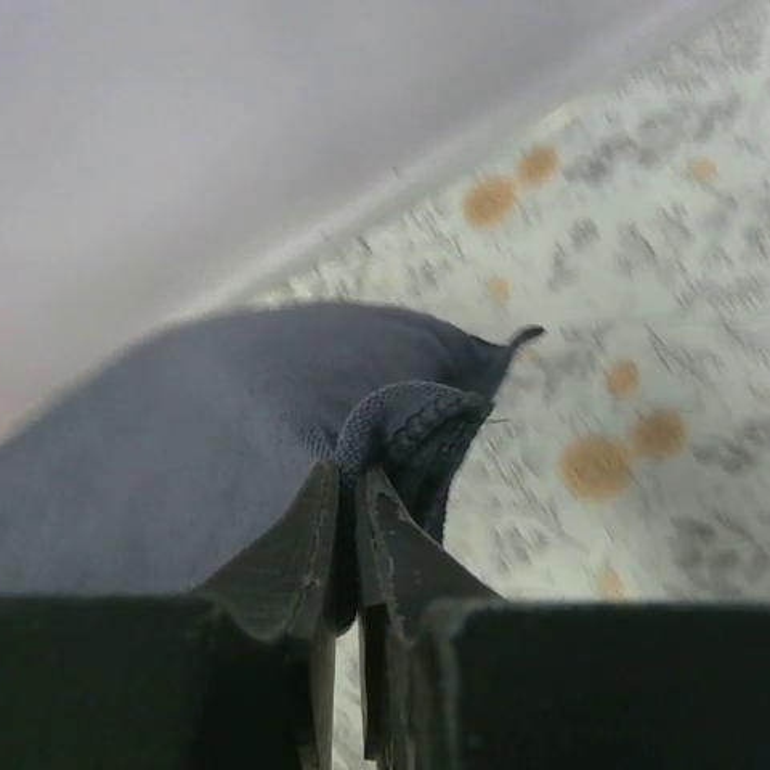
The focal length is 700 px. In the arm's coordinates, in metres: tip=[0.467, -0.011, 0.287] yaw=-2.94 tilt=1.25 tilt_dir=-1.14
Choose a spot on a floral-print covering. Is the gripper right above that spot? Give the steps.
Floral-print covering: pixel (749, 228)
Spot straight below the gripper: (651, 554)
Offset right in the image ≈ 0.074 m
Offset up in the image ≈ 0.176 m
Image right, in the arm's axes = (cos(yaw), sin(yaw)) = (cos(-2.94), sin(-2.94)) = (-0.980, -0.200)
Image up, in the arm's axes = (-sin(yaw), cos(yaw)) = (0.200, -0.980)
Move = offset right · image right + offset up · image up = 0.074 · (-0.980, -0.200) + 0.176 · (0.200, -0.980) = (-0.037, -0.187) m
Goal = tip + move = (0.467, -0.011) + (-0.037, -0.187) = (0.430, -0.198) m
Length of the move = √((-0.037)² + (-0.187)²) = 0.191 m
Lined up (within 0.02 m)? 0.191 ≥ 0.02, so no
